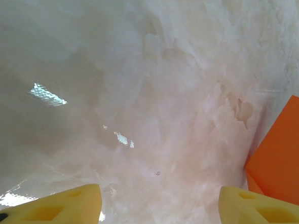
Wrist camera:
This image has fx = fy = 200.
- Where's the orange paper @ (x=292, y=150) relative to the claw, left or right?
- That's right.
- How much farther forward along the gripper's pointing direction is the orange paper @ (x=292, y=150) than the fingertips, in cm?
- 10.5 centimeters forward.
